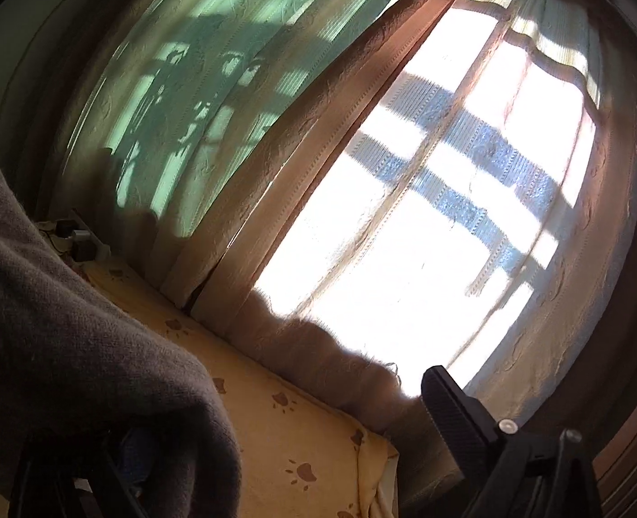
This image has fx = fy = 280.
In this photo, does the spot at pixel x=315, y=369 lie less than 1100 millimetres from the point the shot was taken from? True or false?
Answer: True
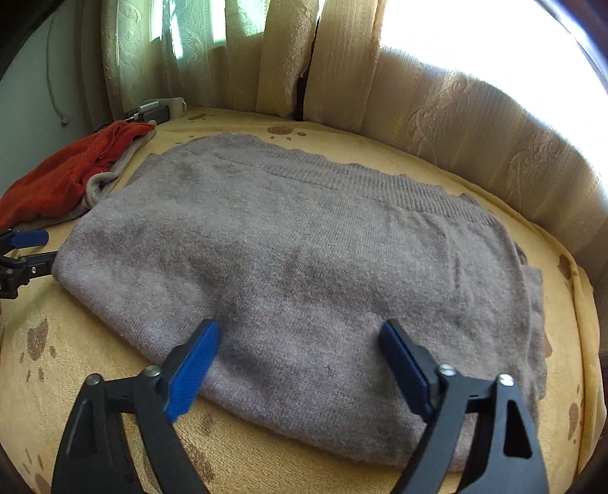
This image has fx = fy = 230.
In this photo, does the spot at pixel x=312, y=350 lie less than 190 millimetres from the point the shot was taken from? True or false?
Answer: True
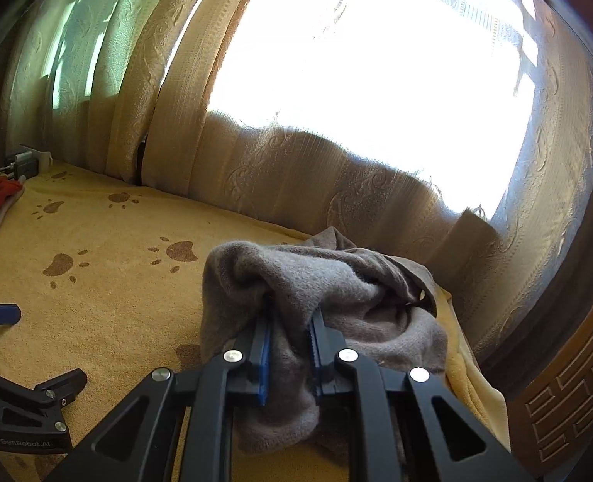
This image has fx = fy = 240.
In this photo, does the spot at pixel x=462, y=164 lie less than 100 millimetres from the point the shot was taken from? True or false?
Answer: False
